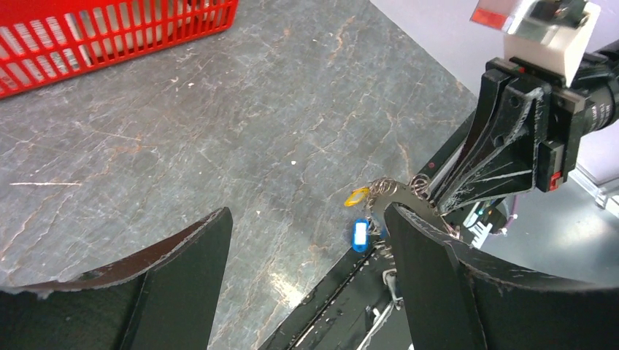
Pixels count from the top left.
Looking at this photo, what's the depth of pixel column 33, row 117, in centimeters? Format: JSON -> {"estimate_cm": 40.0}
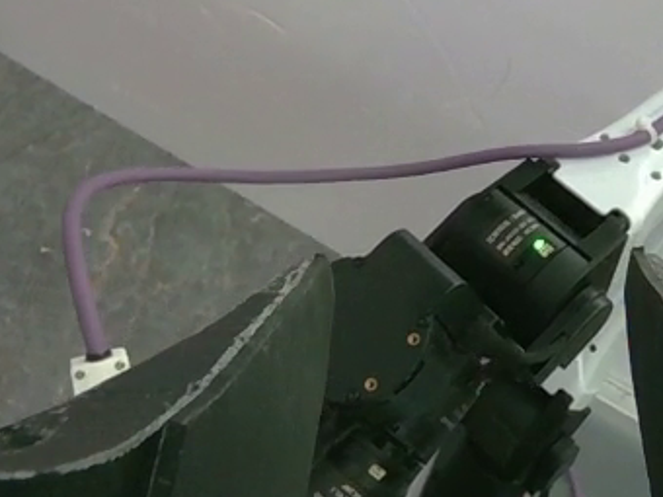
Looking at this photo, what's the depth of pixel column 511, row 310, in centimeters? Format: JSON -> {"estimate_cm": 37.3}
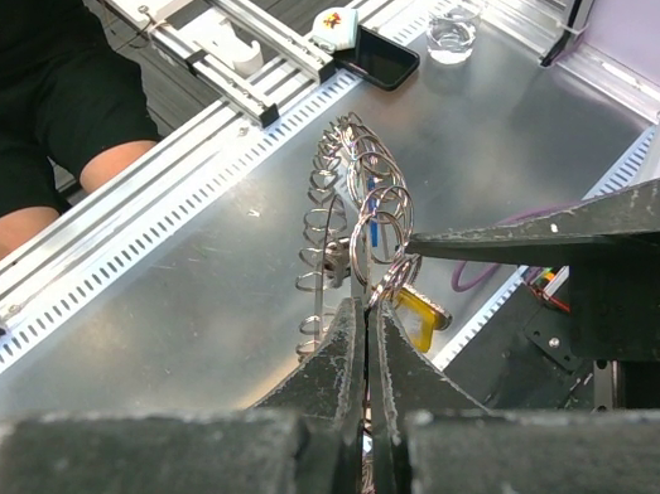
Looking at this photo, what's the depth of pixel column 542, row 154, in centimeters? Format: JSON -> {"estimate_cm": 68.6}
